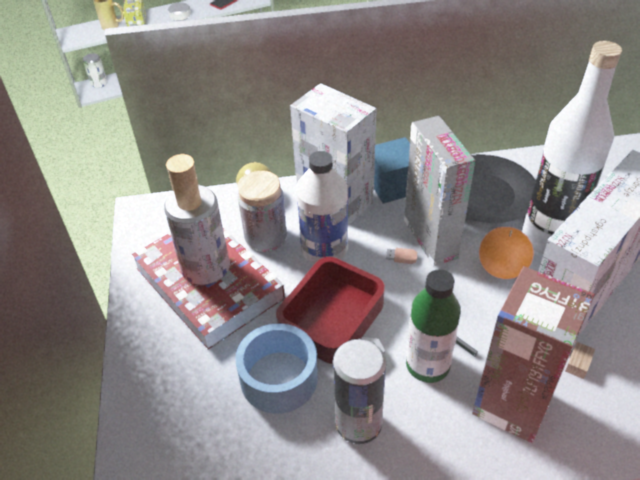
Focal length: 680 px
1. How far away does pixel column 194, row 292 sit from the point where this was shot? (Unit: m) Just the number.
0.883
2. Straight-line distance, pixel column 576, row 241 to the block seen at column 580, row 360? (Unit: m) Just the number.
0.160
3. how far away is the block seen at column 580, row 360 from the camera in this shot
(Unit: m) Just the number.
0.809
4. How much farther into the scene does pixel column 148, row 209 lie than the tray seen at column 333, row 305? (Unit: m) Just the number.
0.142
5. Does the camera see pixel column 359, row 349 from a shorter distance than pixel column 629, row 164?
Yes
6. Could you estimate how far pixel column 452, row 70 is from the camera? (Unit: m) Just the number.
1.354
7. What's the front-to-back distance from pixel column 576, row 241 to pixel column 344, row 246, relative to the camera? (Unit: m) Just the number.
0.204
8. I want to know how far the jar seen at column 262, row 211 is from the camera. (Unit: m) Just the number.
0.904
